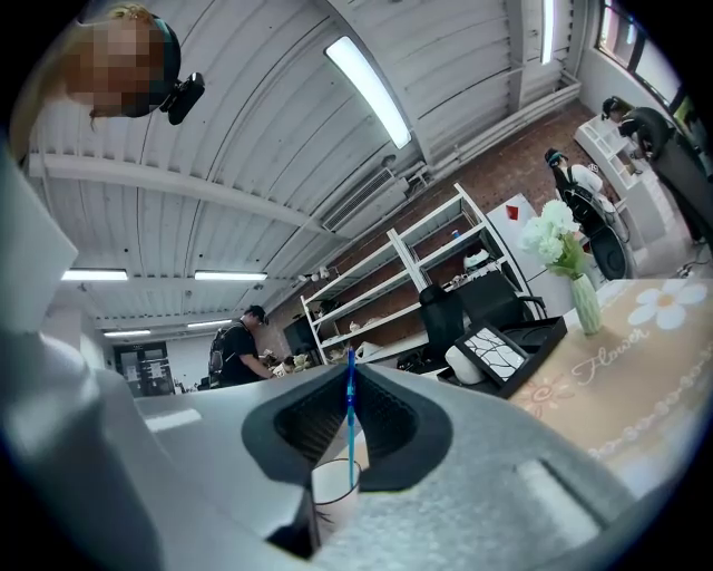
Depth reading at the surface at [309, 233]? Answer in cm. 288 centimeters
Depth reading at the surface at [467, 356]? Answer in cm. 30 centimeters
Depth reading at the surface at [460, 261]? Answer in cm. 208 centimeters
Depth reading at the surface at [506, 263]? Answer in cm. 138 centimeters
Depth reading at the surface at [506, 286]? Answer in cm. 118 centimeters
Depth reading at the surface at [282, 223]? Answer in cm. 238 centimeters
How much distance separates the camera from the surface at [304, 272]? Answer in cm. 403 centimeters
